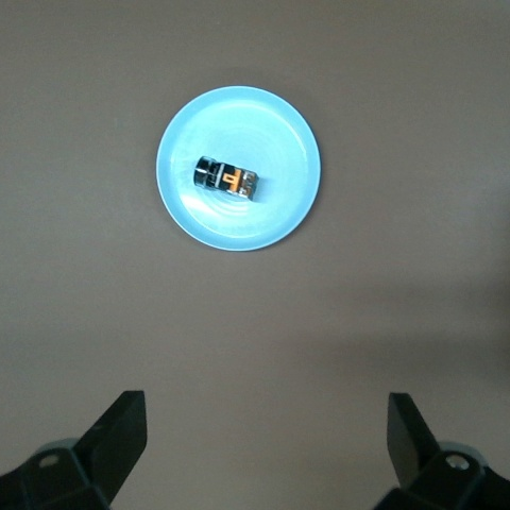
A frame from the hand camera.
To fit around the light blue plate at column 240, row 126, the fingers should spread 18.6 centimetres.
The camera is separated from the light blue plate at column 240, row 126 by 47.7 centimetres.
